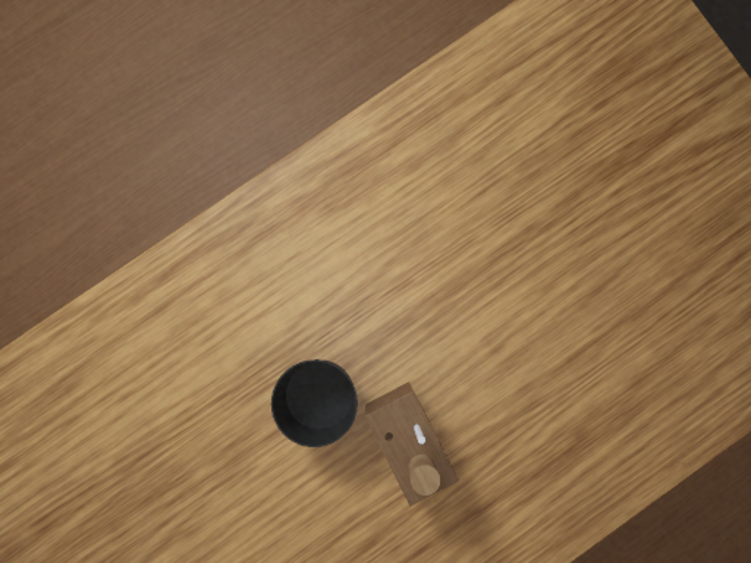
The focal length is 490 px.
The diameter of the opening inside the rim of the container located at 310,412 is 0.078 m.
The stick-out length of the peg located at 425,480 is 0.031 m.
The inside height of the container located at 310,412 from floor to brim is 0.044 m.
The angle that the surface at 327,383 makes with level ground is 0 deg.
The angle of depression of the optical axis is 87 deg.
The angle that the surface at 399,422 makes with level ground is 0 deg.
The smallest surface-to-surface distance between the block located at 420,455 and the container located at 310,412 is 0.008 m.
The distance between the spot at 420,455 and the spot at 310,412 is 0.123 m.
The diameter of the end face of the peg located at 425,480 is 0.025 m.
